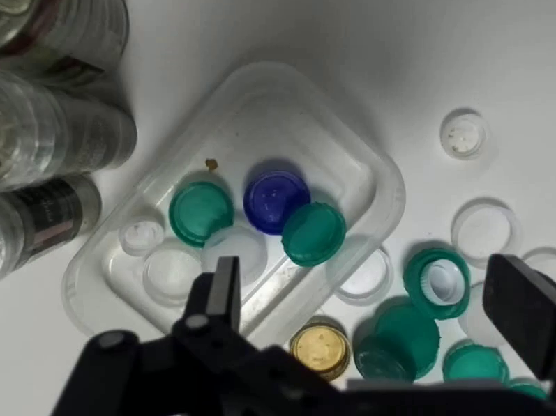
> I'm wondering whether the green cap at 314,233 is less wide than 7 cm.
yes
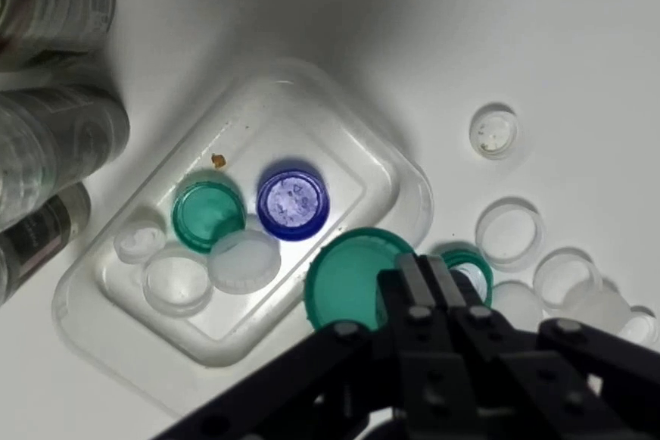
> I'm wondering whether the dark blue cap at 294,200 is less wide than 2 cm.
no
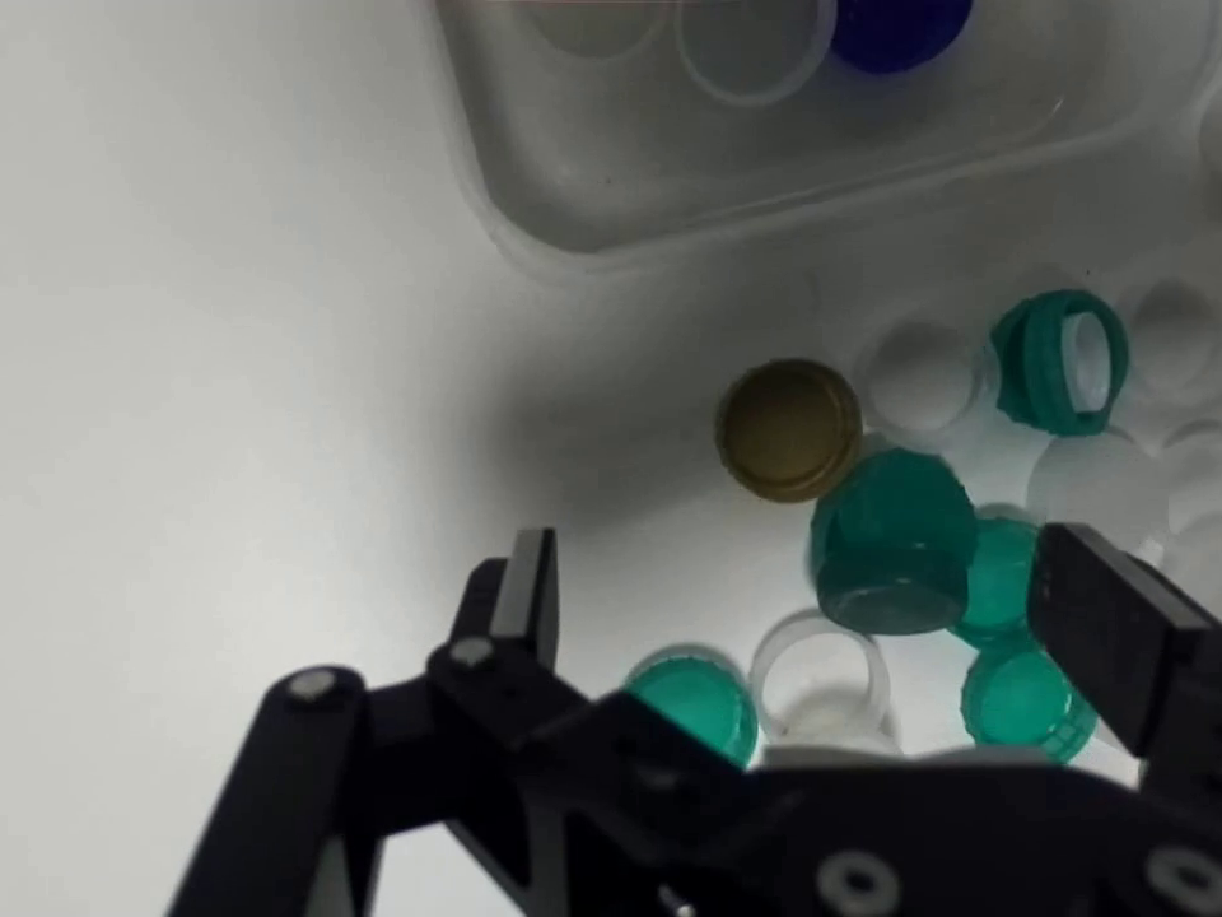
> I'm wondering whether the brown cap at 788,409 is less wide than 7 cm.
yes
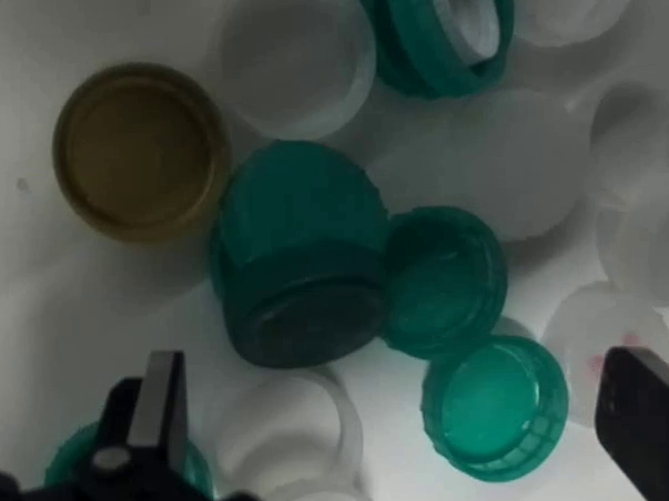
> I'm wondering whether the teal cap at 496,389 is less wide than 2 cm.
no
